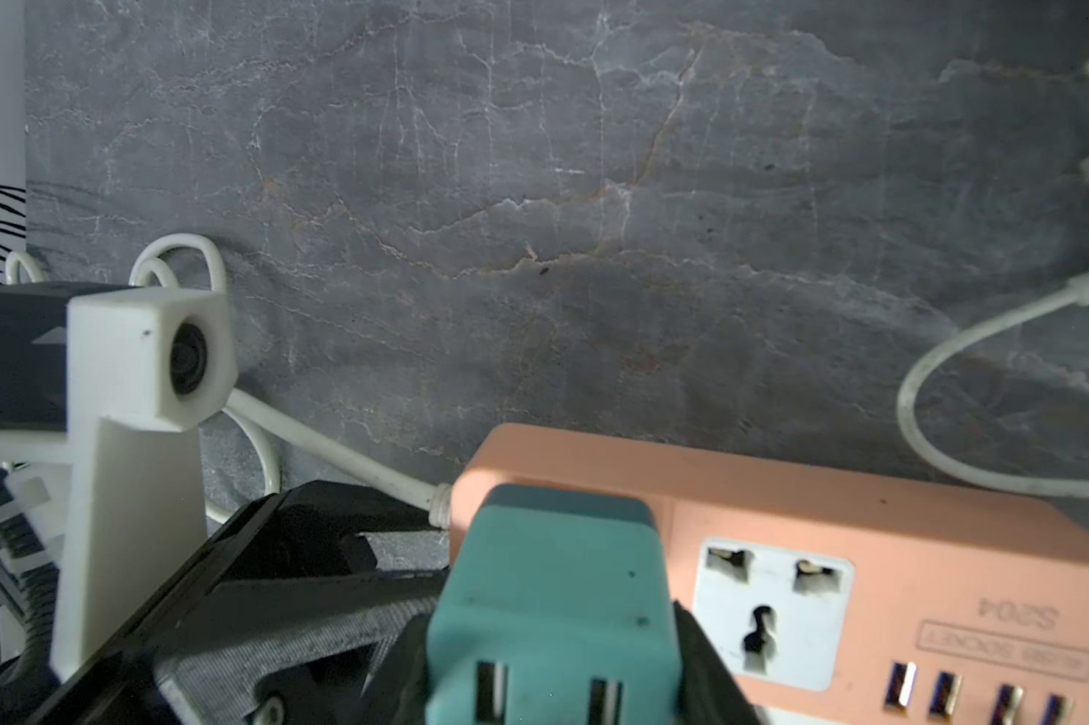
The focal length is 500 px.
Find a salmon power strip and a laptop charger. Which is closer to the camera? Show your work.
Salmon power strip: at (851, 595), depth ≈ 10.5 cm
Laptop charger: at (549, 625), depth ≈ 7.6 cm
Compare the depths: 7.6 < 10.5
Answer: laptop charger
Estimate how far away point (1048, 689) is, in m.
0.10
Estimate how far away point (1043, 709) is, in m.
0.10
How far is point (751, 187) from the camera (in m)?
0.15
